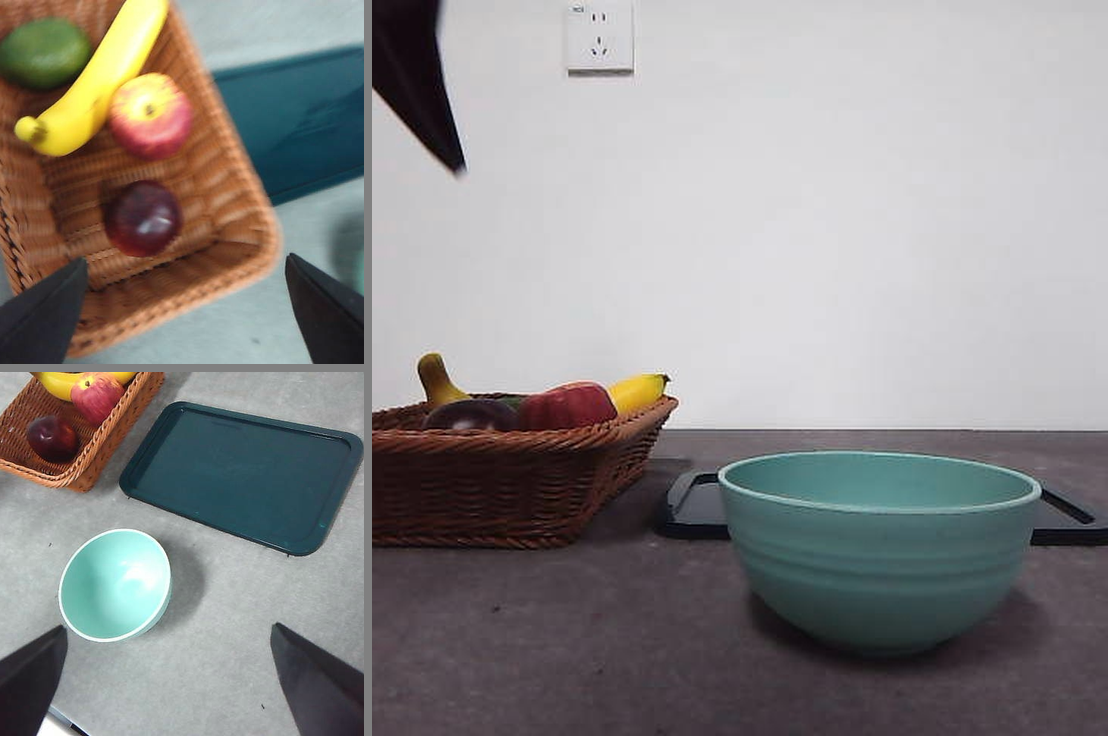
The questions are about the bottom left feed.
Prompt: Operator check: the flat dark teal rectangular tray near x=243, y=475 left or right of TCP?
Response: Right

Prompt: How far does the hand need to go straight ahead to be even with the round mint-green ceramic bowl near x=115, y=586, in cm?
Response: 24.8 centimeters

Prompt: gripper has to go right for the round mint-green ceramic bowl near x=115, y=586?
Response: Nope

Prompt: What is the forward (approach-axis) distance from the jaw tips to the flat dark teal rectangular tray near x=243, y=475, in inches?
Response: 12.4 inches

